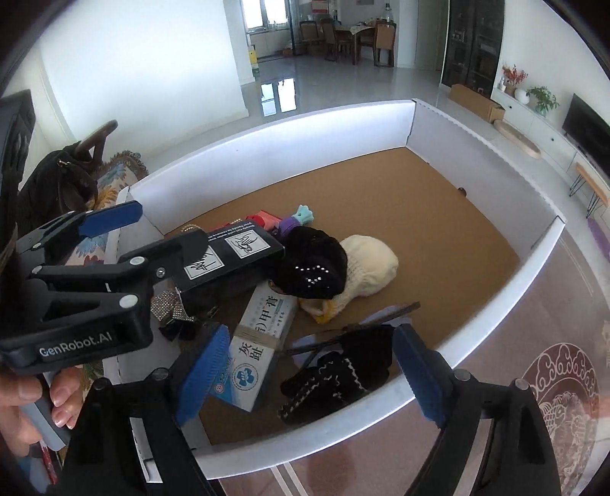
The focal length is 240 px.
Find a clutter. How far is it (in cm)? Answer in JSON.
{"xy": [371, 260], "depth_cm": 20.7}
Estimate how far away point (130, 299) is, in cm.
6.4
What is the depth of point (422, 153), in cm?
35.5
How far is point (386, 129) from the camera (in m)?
0.330
